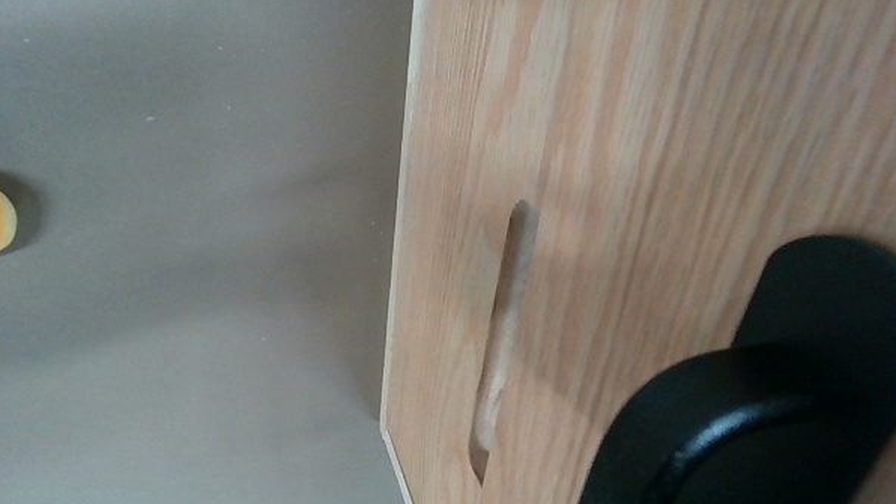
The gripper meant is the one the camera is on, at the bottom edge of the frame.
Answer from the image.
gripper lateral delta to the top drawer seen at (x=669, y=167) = right: 64 mm
